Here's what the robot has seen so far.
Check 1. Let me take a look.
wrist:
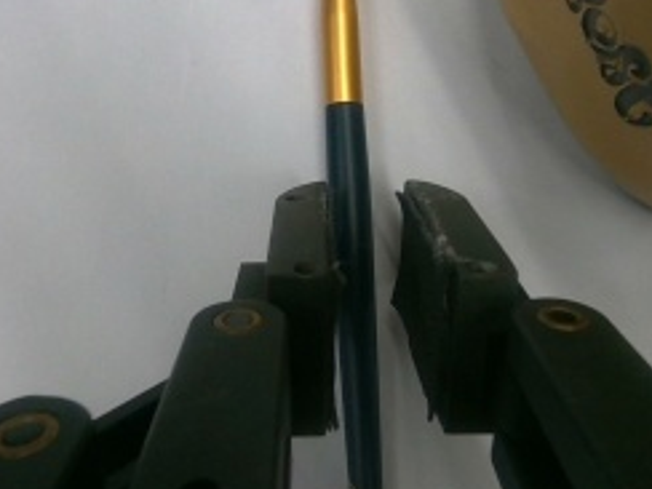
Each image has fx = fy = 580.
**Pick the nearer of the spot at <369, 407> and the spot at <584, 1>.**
The nearer one is the spot at <584, 1>.

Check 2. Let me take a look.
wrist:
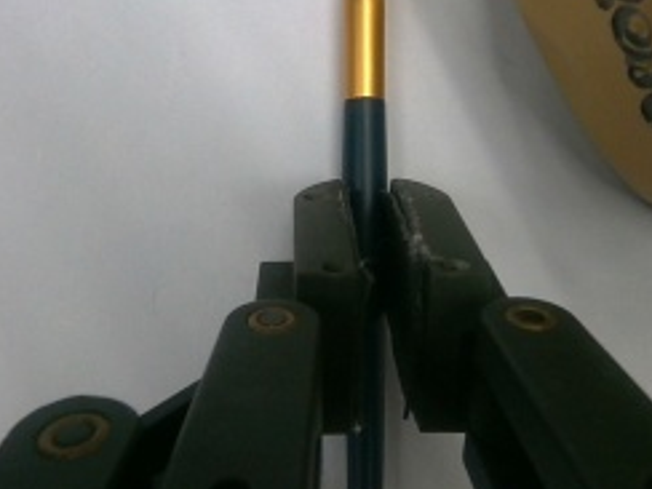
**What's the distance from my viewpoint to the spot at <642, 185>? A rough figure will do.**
Roughly 103 millimetres from the viewpoint.

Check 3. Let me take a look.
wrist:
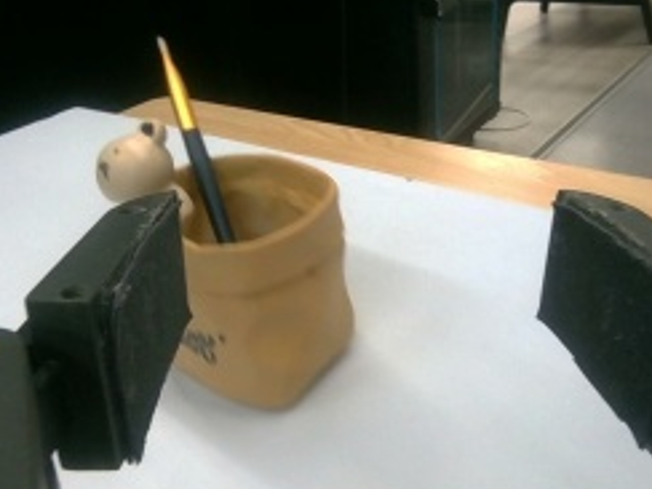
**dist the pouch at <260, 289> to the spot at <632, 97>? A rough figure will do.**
Close to 2494 millimetres.

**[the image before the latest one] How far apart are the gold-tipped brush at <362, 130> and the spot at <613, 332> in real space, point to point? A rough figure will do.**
Straight line: 63 millimetres.

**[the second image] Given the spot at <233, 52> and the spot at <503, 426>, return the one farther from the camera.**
The spot at <233, 52> is the more distant one.

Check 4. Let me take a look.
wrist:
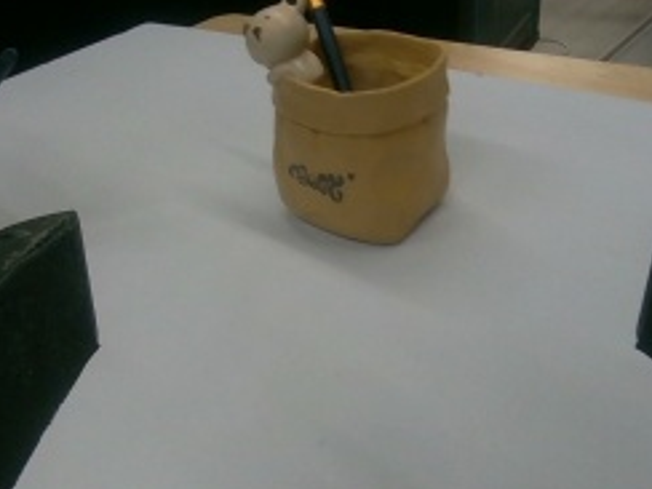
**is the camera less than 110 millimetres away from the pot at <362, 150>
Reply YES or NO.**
NO

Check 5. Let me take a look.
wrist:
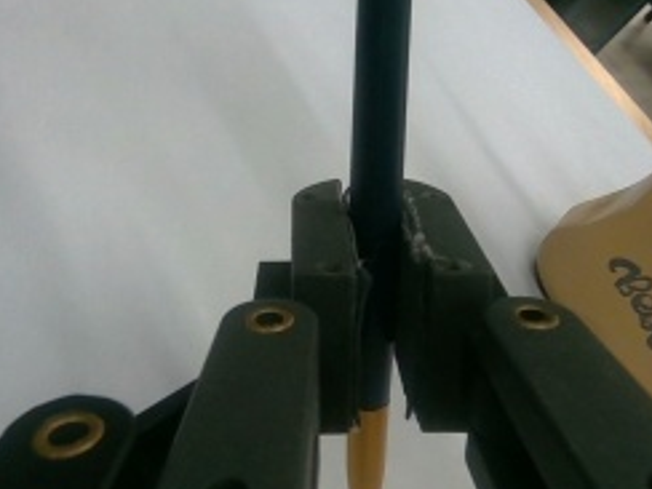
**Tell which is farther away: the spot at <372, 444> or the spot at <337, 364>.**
Farther: the spot at <372, 444>

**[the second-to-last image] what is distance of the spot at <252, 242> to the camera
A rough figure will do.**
The spot at <252, 242> sits about 290 millimetres away.

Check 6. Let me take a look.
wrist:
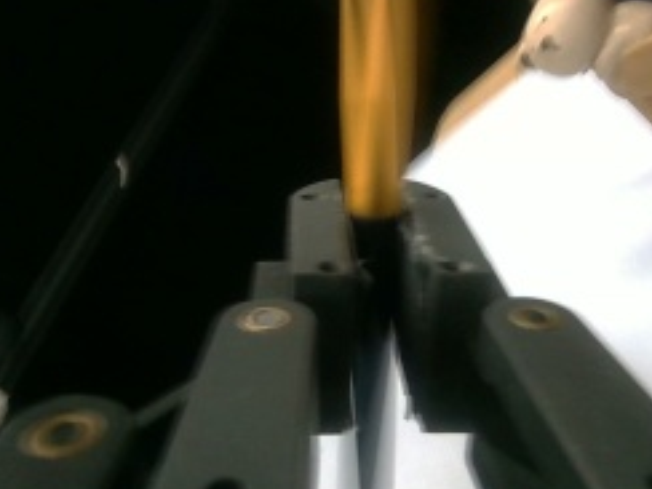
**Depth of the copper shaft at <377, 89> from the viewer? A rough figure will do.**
Around 99 millimetres.

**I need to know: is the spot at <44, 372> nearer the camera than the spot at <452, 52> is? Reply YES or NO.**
YES

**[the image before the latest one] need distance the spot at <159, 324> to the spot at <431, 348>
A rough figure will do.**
Close to 78 millimetres.

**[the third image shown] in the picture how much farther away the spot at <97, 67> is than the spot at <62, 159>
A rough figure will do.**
Roughly 813 millimetres.

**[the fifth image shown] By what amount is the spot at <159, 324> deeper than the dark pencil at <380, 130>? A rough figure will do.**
by 41 millimetres

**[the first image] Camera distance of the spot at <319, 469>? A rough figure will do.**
It's about 115 millimetres away.

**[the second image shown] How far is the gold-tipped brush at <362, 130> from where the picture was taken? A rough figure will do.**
Estimated at 104 millimetres.

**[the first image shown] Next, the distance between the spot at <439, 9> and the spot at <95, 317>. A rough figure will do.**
93 millimetres or so.

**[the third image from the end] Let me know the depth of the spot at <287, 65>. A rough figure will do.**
The camera is 245 millimetres from the spot at <287, 65>.

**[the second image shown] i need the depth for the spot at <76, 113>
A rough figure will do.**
I'd say 107 millimetres.

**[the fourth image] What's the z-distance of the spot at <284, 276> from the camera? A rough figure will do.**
Close to 265 millimetres.

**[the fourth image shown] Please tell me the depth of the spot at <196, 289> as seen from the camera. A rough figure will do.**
266 millimetres, roughly.

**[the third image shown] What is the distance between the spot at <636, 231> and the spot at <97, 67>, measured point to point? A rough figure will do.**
roughly 1381 millimetres

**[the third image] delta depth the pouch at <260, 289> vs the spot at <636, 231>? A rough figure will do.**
I'd say 104 millimetres.

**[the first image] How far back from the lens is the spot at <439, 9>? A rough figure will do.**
The camera is 117 millimetres from the spot at <439, 9>.

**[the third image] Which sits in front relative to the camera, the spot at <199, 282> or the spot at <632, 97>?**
The spot at <199, 282> is closer to the camera.

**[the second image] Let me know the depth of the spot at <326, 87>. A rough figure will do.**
I'd say 109 millimetres.

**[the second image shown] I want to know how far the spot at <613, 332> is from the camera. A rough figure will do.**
About 112 millimetres from the camera.

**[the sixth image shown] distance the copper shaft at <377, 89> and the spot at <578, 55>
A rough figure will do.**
About 103 millimetres.

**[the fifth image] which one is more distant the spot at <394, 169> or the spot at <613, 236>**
I'd go with the spot at <613, 236>.

